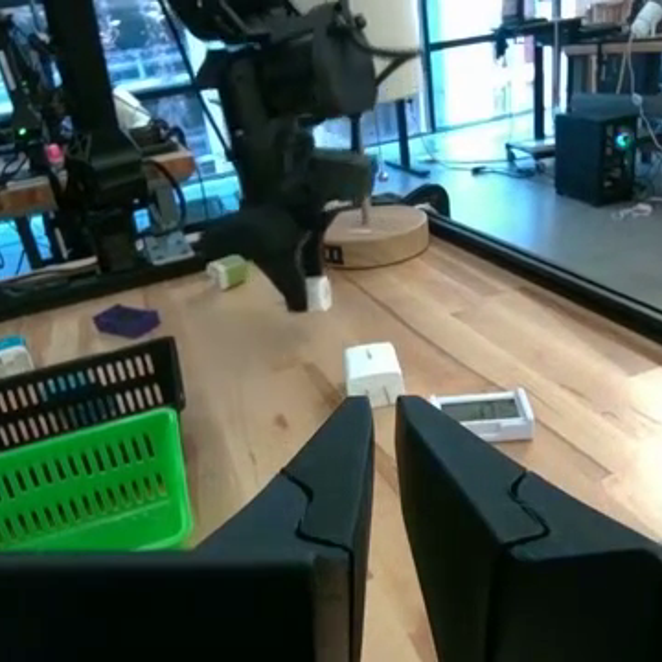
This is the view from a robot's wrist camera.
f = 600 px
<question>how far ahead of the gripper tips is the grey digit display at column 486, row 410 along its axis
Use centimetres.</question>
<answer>About 23.7 centimetres.</answer>
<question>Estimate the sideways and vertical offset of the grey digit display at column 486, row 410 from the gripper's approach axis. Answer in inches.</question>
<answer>To line the gripper up with the grey digit display at column 486, row 410 in its own frame, it should move 3.2 inches to the right and 4.9 inches down.</answer>
